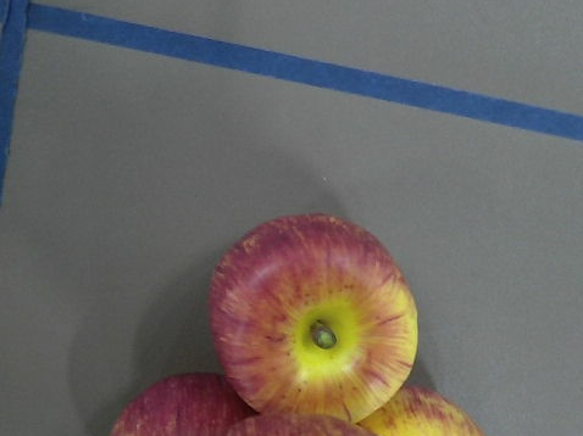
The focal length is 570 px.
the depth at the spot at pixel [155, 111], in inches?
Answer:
8.5 inches, roughly.
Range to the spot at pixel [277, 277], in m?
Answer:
Maybe 0.168 meters.
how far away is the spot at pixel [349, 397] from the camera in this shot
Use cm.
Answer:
Around 17.2 centimeters.
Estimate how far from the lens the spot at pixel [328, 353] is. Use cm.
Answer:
Approximately 17.2 centimeters.
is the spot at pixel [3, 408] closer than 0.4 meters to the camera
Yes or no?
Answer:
yes
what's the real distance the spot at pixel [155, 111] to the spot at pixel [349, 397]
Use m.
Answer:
roughly 0.126 meters
